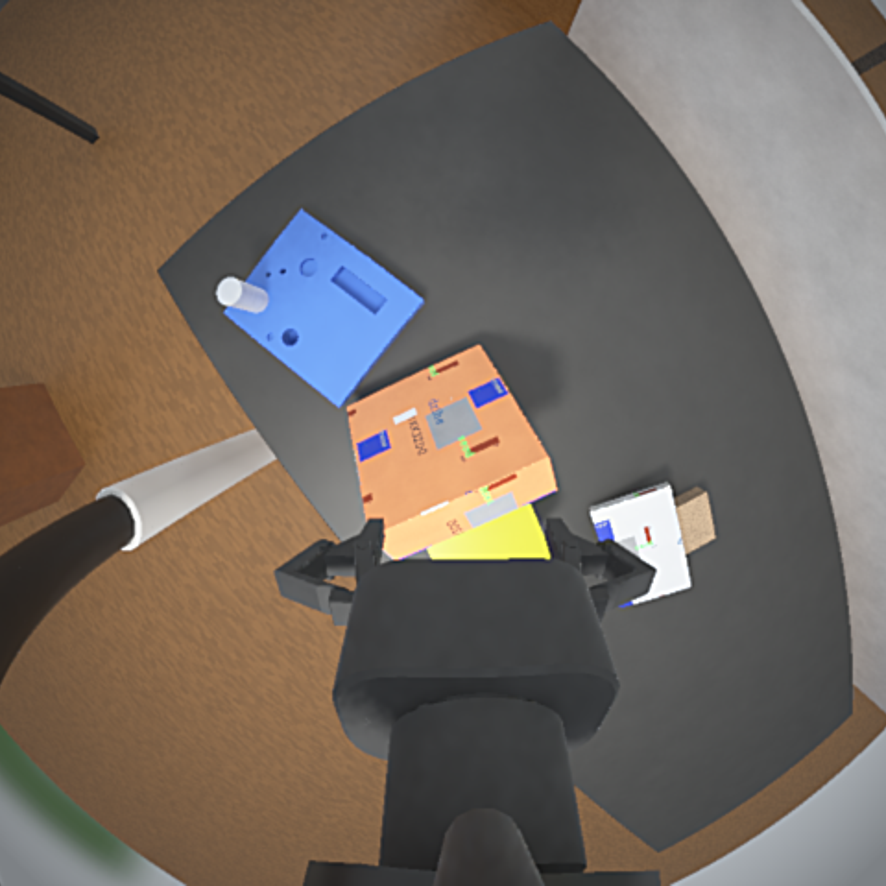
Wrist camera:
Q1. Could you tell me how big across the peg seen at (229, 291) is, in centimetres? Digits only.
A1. 3

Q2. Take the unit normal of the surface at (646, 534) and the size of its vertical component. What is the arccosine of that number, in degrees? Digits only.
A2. 17

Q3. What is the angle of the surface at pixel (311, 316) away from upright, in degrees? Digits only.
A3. 90

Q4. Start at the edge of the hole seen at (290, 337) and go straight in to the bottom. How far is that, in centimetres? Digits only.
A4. 2

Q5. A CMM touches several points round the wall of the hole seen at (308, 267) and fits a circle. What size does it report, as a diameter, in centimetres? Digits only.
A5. 2

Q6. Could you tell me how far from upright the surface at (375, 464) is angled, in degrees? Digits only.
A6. 37

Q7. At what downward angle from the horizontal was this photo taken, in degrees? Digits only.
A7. 80

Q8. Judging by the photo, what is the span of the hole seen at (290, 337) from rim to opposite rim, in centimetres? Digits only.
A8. 2

